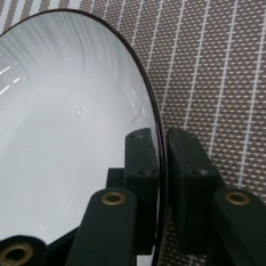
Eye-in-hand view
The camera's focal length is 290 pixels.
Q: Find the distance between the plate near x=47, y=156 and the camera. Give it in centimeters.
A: 16.3cm
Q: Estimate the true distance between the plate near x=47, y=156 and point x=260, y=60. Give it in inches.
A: 4.6in
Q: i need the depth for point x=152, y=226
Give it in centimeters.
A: 7.3cm
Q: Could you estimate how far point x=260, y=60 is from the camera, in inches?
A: 4.2in
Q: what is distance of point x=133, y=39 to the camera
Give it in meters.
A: 0.148m
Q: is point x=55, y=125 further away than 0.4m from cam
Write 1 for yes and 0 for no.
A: 0
